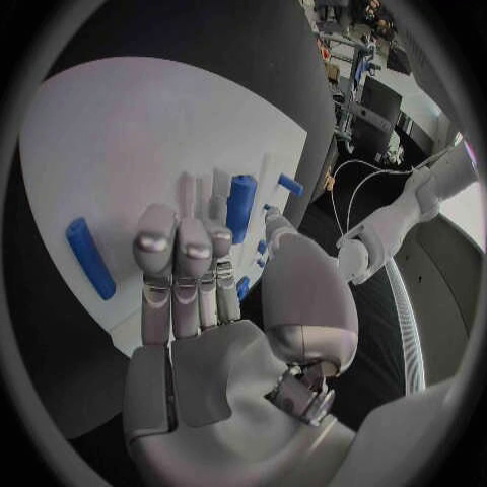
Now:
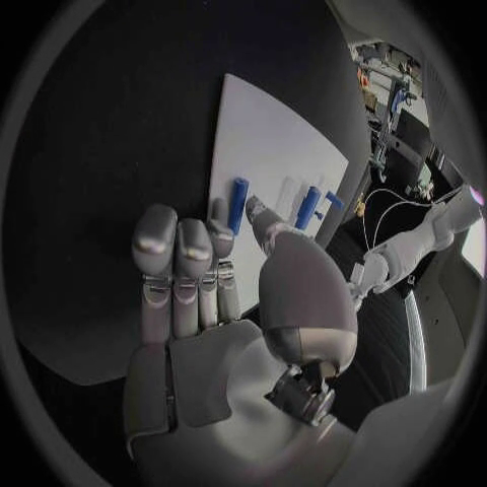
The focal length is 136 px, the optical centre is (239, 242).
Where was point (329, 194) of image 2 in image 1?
[283, 177]
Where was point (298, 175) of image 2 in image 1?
[211, 164]
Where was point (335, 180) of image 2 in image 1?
[294, 158]
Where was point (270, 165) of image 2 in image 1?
[135, 172]
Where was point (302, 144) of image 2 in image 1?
[204, 111]
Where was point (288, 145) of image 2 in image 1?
[166, 122]
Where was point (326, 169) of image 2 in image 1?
[270, 145]
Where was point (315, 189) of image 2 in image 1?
[245, 179]
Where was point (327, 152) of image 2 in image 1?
[266, 119]
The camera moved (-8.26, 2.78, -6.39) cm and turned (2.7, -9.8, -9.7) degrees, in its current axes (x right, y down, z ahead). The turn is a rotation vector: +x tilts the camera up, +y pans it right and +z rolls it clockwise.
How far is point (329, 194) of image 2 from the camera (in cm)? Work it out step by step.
Same point in image 1: (283, 177)
Lens distortion: too large to triangulate
Estimated depth ≈ 25.5 cm
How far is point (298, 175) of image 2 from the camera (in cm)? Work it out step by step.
Same point in image 1: (211, 164)
Lens distortion: too large to triangulate
Estimated depth ≈ 18.0 cm
